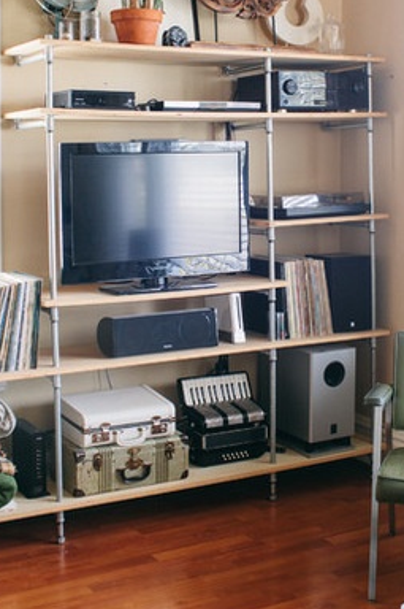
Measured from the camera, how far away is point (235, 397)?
171 inches

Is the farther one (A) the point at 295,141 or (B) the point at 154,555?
(A) the point at 295,141

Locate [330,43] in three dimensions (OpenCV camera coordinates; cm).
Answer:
(52, -105, 437)

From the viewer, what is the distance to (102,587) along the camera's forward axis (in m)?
3.46

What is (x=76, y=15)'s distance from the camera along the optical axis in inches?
157

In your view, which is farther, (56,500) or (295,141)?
(295,141)

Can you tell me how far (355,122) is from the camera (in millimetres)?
4548

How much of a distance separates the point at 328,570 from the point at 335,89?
1.87 meters

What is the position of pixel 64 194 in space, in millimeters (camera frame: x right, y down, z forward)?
(-477, -381, 3786)

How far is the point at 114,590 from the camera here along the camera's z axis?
3.43 metres

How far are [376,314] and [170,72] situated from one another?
4.30 feet

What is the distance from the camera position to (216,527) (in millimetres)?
3940

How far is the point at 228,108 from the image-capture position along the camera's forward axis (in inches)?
158

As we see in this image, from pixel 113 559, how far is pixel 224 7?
2.09 meters

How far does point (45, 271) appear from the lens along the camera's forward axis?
4096 millimetres

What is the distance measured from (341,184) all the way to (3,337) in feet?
5.77

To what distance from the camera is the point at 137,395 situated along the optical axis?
4083 millimetres

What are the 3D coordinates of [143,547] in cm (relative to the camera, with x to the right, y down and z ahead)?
(-20, 83, 377)

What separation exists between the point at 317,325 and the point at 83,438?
41.5 inches

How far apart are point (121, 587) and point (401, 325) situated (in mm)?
1648
